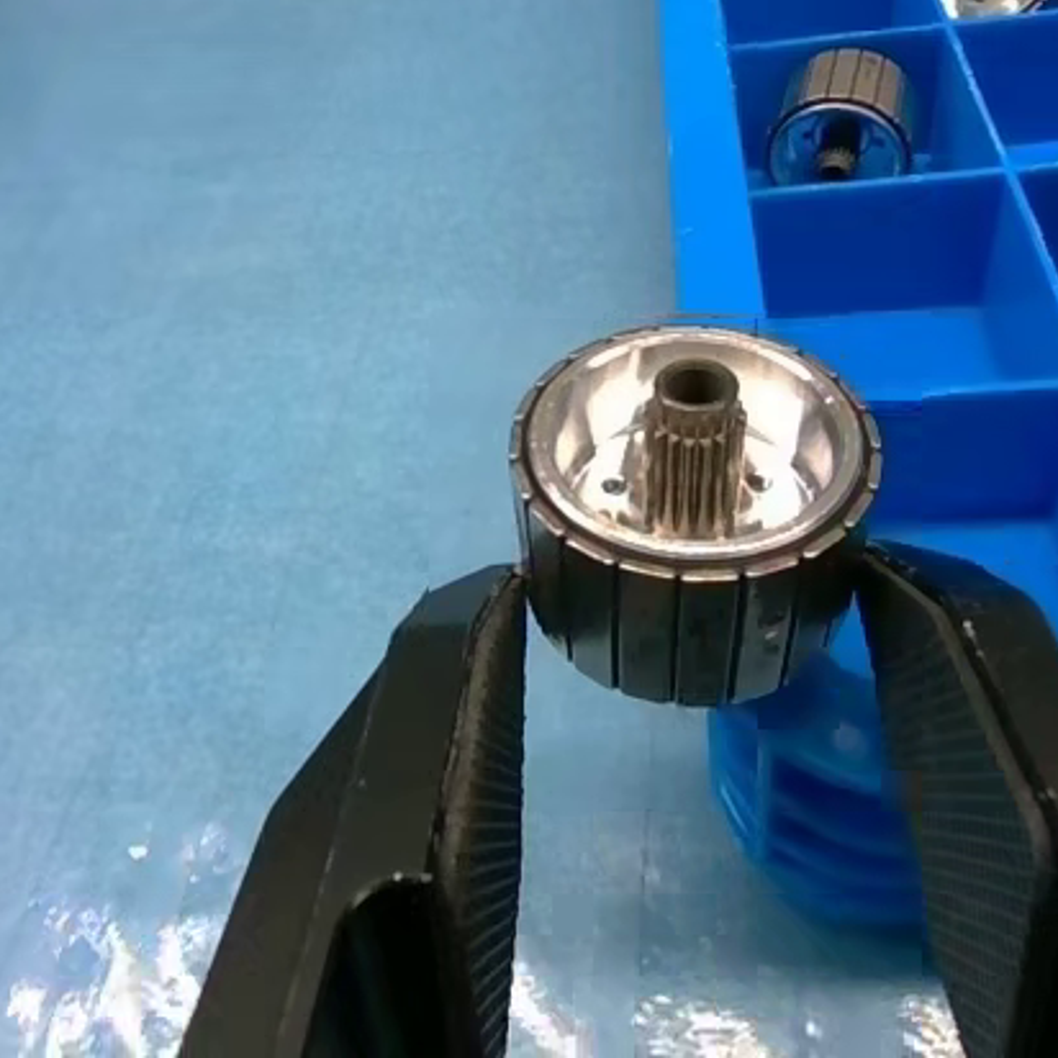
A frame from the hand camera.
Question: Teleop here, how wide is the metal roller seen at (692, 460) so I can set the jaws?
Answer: 3 centimeters.

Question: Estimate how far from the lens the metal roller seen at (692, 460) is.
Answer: 9 centimeters.

